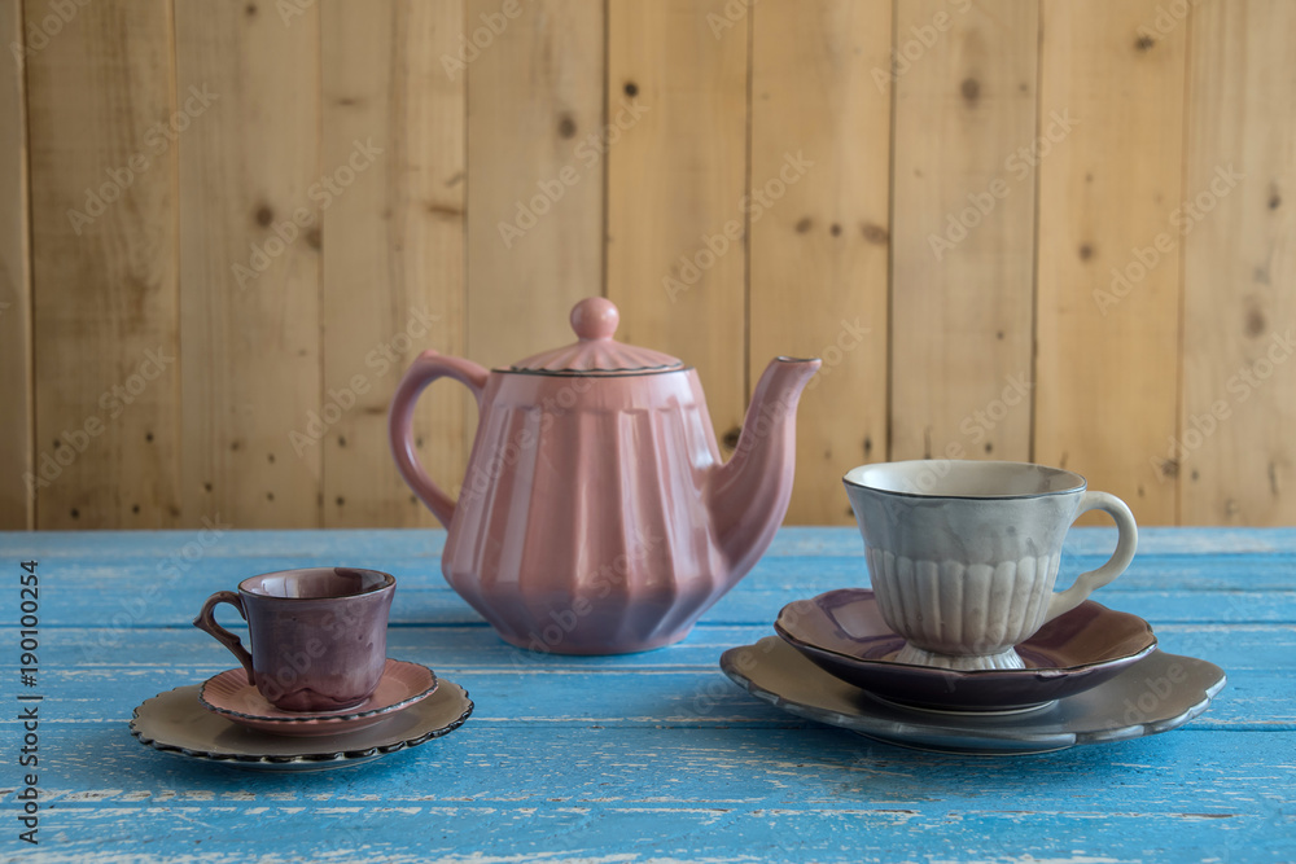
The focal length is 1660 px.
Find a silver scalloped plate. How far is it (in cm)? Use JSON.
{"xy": [981, 733], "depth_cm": 58.6}
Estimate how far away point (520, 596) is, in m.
0.732
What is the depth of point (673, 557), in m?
0.735
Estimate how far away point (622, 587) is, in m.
0.725
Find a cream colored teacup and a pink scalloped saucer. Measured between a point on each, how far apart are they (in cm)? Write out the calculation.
Cream colored teacup: at (975, 553), depth ~ 61.9 cm
Pink scalloped saucer: at (318, 723), depth ~ 59.4 cm
Gap across the image ~ 24.8 cm
Depth gap = 61.9 - 59.4 = 2.5 cm
Straight-line distance = sqrt(gap across the image**2 + depth gap**2) = sqrt(24.8**2 + 2.5**2) = 24.9 cm
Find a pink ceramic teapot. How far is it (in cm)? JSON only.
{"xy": [603, 491], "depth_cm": 73.9}
